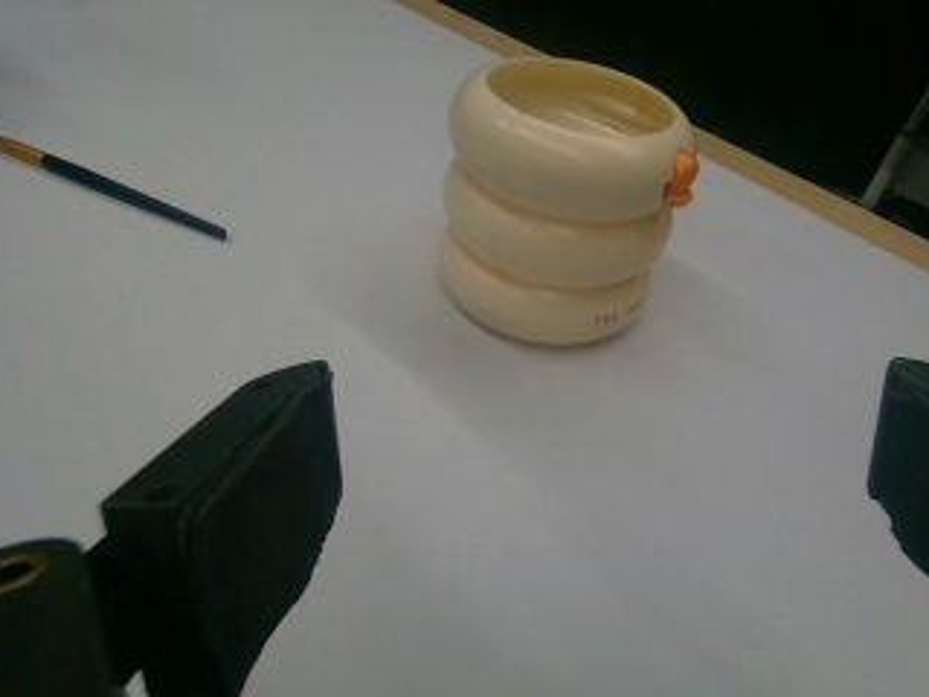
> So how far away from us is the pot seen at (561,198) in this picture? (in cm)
around 23.5 centimetres
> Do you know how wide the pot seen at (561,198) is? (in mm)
around 96 millimetres
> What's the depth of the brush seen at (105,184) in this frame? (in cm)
around 31.3 centimetres
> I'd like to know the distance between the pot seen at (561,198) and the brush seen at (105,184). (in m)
around 0.240 metres
